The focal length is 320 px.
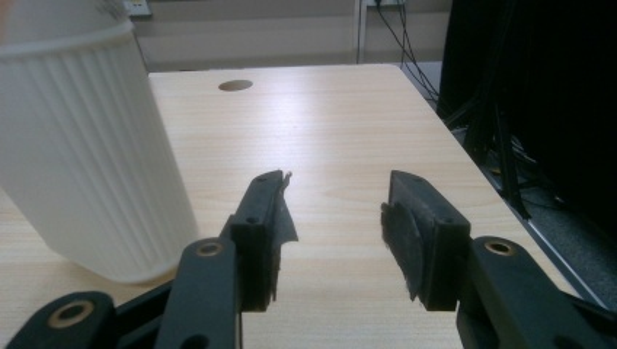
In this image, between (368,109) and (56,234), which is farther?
(368,109)

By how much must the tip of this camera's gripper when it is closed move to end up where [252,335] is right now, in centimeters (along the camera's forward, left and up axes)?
(4.3, 3.6, -7.3)

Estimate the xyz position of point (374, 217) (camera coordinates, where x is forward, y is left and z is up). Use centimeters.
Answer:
(22.3, -4.7, -3.0)

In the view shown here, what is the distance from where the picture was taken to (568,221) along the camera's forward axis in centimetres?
111.1

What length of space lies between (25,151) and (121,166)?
3.6 cm

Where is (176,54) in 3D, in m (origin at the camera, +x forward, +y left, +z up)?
(1.572, 0.654, 0.599)

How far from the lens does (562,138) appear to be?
103.7 cm

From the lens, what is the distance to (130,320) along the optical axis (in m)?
0.061

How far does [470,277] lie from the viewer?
0.068 meters

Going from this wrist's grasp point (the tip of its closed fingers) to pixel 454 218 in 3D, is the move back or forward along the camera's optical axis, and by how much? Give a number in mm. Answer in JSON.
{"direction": "back", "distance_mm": 40}

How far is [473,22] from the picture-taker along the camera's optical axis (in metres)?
1.146

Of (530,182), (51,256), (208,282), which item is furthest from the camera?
(530,182)

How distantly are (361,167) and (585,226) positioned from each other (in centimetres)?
124.1

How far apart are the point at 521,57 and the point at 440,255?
1.329 m

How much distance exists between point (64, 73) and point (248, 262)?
0.100m

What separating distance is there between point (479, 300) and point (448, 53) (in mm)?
1395

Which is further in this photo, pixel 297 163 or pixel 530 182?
pixel 530 182

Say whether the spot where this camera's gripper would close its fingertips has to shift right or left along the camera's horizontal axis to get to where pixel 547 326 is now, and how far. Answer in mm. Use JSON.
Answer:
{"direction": "right", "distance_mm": 28}

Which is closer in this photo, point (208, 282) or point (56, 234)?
point (208, 282)

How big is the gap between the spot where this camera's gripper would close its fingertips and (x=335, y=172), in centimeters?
15.8

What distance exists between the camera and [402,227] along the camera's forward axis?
0.089 meters

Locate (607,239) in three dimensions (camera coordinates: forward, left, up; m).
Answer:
(0.973, -0.927, -0.201)

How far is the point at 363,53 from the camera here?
1.592 meters

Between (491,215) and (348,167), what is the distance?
4.45 inches

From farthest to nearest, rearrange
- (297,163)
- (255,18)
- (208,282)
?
(255,18)
(297,163)
(208,282)

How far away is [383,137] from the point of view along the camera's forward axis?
12.52 inches

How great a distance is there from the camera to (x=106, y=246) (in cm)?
15.5
